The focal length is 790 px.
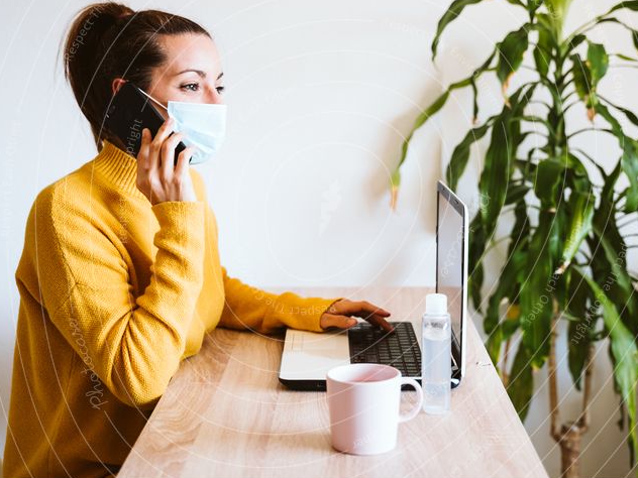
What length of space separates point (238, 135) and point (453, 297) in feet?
2.60

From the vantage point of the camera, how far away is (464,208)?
937 mm

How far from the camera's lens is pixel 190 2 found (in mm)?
1675

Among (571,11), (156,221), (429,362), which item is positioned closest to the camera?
(429,362)

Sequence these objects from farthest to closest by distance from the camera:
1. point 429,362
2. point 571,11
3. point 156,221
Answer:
point 571,11, point 156,221, point 429,362

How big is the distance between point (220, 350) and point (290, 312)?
0.13m

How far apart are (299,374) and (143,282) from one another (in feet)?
0.89

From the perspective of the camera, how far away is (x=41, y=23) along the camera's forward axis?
1692 mm

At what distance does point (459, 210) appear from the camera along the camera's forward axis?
98 centimetres

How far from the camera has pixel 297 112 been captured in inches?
68.0

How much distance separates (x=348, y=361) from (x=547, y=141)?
0.82m

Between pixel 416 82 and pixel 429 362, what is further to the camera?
pixel 416 82

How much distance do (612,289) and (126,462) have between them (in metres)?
1.06

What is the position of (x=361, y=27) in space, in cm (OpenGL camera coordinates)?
(9, 45, -168)

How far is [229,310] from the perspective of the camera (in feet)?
4.27

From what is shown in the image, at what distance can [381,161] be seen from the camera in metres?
1.75

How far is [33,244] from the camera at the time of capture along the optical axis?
1.04 m

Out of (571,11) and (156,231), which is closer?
(156,231)

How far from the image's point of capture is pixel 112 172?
1.11 m

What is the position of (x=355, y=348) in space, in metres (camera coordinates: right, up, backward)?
(0.05, -0.16, -1.14)

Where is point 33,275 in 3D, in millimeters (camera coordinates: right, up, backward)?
(-384, -50, -1073)

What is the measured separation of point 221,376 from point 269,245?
77 centimetres

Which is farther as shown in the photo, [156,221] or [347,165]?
[347,165]
